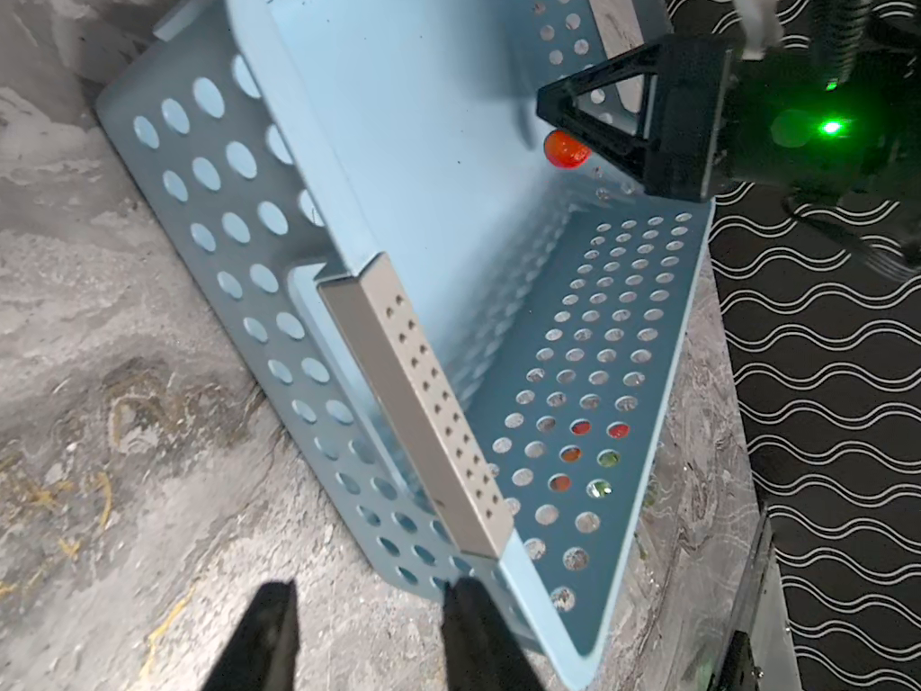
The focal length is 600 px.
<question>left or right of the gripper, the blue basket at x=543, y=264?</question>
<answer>With the gripper as reference, the blue basket sits to the right.</answer>
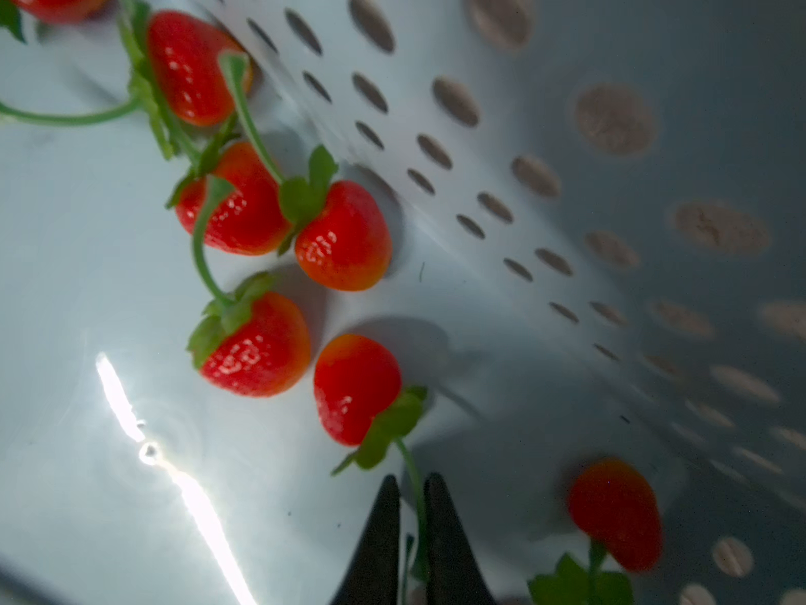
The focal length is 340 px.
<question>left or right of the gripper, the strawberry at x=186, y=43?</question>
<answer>With the gripper as reference, the strawberry at x=186, y=43 sits to the left.</answer>
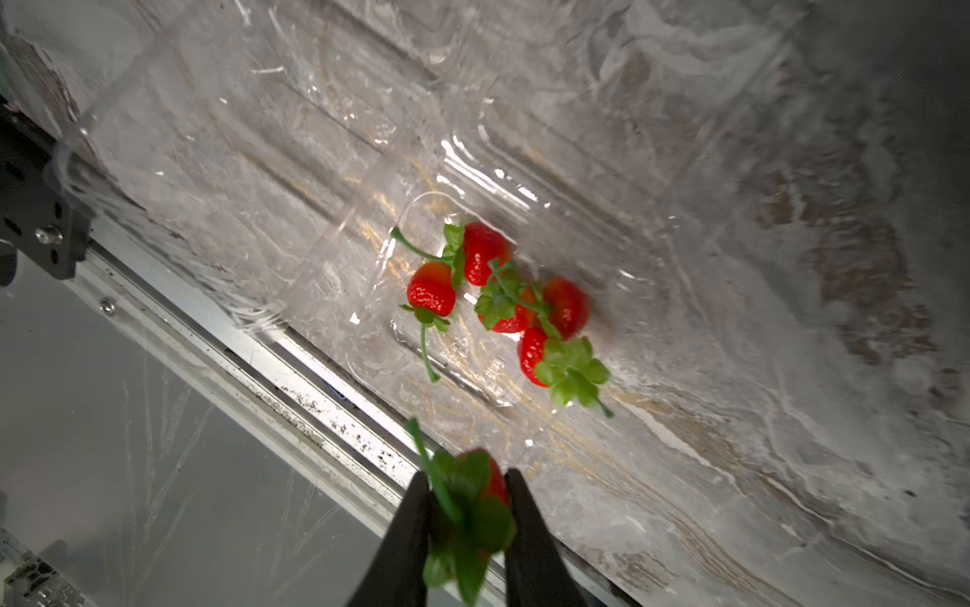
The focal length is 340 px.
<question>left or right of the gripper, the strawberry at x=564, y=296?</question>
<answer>With the gripper as reference, the strawberry at x=564, y=296 sits to the right.</answer>
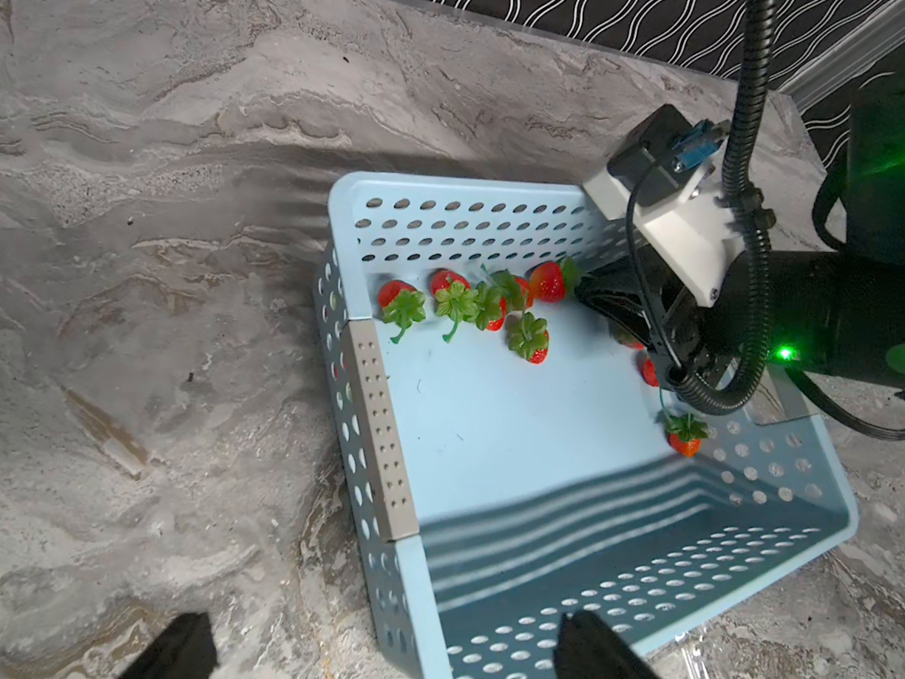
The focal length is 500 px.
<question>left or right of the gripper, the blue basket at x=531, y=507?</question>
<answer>With the gripper as reference, the blue basket sits to the right.</answer>
